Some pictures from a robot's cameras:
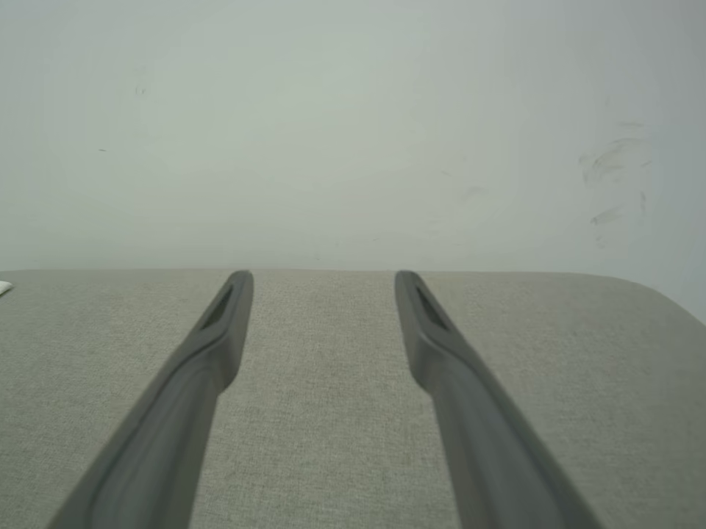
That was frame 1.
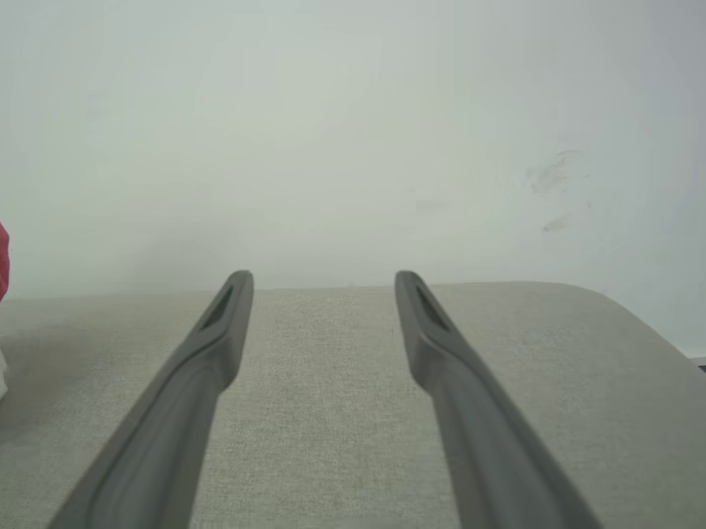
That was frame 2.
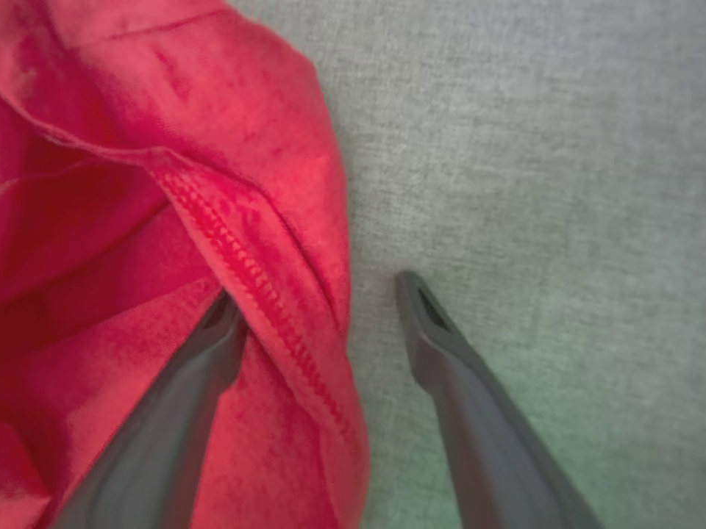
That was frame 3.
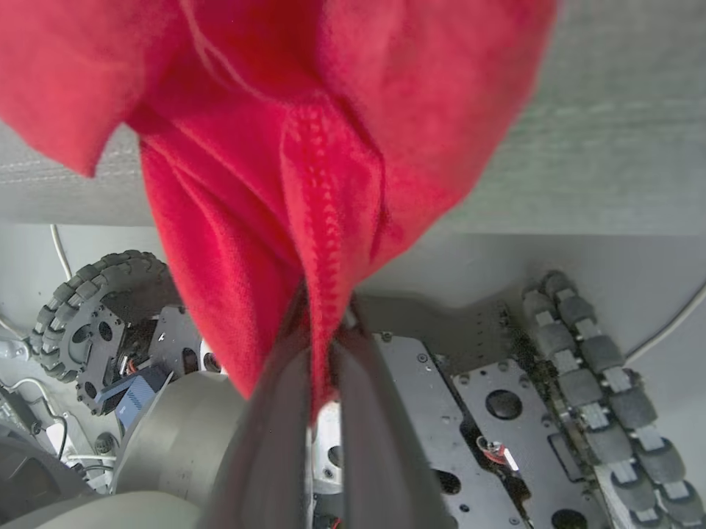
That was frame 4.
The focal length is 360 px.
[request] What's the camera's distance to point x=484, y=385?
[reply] Relative to the camera, point x=484, y=385 sits at a depth of 26 centimeters.
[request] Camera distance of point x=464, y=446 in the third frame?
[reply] The z-distance from the camera to point x=464, y=446 in the third frame is 7 centimeters.
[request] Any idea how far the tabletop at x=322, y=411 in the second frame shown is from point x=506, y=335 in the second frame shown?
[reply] The segment joining the tabletop at x=322, y=411 in the second frame shown and point x=506, y=335 in the second frame shown has a length of 22 centimeters.
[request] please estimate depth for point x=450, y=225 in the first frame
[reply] Point x=450, y=225 in the first frame is at a depth of 63 centimeters.
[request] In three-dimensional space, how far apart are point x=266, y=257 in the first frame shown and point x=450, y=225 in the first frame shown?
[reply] Measured point to point, point x=266, y=257 in the first frame shown and point x=450, y=225 in the first frame shown are 34 centimeters apart.
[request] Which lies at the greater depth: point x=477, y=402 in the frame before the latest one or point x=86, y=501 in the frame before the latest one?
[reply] Of point x=477, y=402 in the frame before the latest one and point x=86, y=501 in the frame before the latest one, the more remote from the camera is point x=477, y=402 in the frame before the latest one.
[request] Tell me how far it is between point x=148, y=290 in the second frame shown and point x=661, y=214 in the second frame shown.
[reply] The segment joining point x=148, y=290 in the second frame shown and point x=661, y=214 in the second frame shown has a length of 93 centimeters.
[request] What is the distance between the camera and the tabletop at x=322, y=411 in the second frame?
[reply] The estimated depth of the tabletop at x=322, y=411 in the second frame from the camera is 29 centimeters.
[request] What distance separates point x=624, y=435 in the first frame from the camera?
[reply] Point x=624, y=435 in the first frame lies at roughly 27 centimeters from the camera.
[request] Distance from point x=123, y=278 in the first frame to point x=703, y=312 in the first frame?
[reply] The 3D distance between point x=703, y=312 in the first frame and point x=123, y=278 in the first frame comes to 99 centimeters.
